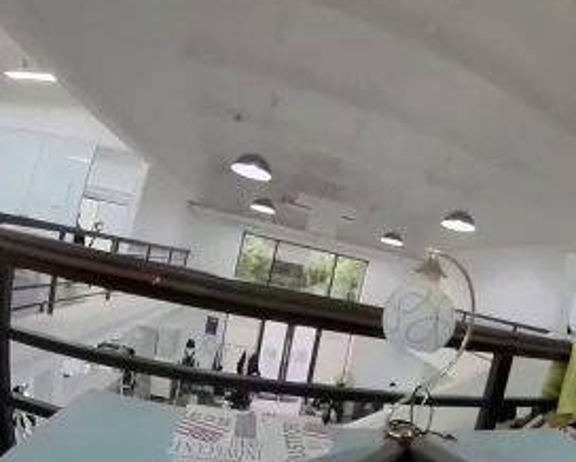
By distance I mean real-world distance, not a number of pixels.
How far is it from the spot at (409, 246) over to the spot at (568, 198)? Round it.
3.2 metres.

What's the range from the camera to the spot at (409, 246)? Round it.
6.2 metres.

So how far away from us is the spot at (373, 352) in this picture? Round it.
6.0 metres.

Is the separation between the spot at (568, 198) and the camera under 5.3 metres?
Yes.

